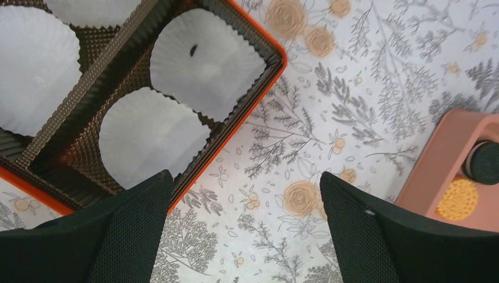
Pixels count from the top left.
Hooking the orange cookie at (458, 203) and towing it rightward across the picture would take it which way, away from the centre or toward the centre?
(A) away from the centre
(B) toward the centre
(A)
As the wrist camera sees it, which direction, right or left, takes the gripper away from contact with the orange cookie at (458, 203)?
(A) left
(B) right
(A)
